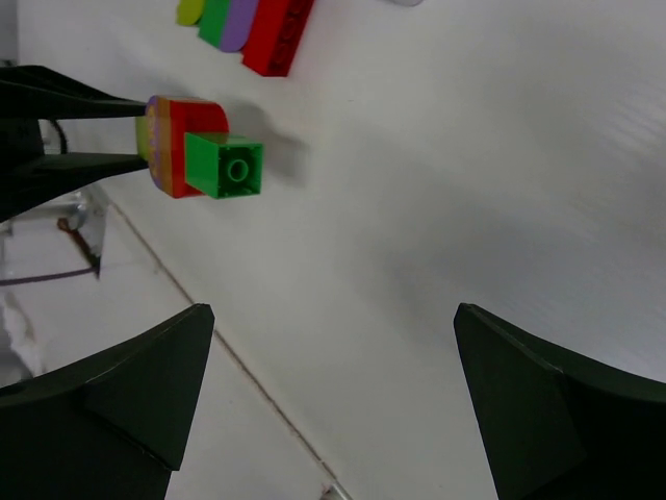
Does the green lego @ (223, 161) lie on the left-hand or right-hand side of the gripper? Left.
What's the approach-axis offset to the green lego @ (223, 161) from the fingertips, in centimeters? 11.4 centimeters.
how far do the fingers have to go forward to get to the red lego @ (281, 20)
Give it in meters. 0.188 meters.
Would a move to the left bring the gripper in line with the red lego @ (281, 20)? Yes.
